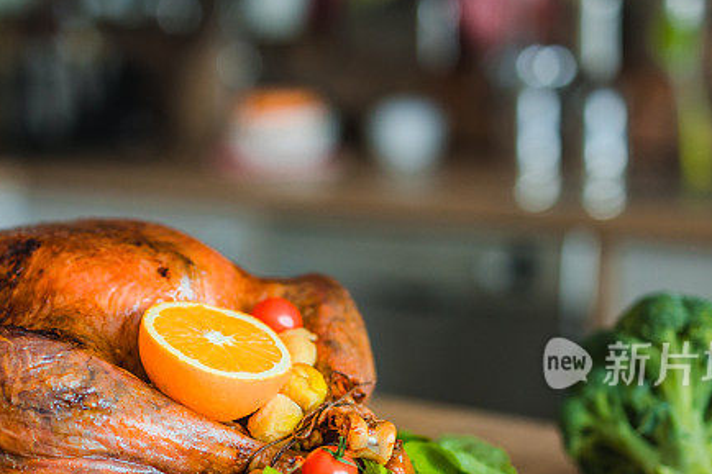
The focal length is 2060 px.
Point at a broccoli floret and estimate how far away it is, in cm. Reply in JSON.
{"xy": [684, 405], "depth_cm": 113.3}
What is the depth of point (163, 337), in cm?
99.9
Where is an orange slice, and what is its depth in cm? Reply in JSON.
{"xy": [212, 358], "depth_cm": 99.1}
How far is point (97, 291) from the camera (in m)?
1.042
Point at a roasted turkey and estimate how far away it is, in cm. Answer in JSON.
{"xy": [56, 397], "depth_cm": 97.1}
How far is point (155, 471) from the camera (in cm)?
99.0
